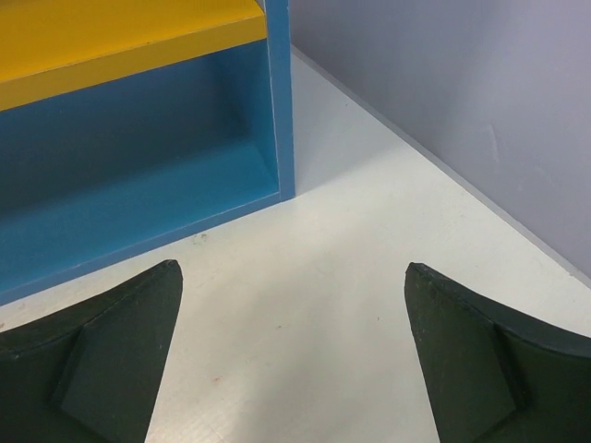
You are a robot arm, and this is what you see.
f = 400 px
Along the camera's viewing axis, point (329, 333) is 9.5 inches out.
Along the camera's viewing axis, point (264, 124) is 10.1 inches out.
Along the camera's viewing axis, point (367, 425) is 8.4 inches out.
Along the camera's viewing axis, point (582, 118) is 10.3 inches out.
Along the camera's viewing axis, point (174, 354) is 9.3 inches out.
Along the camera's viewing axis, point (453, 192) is 11.8 inches out.
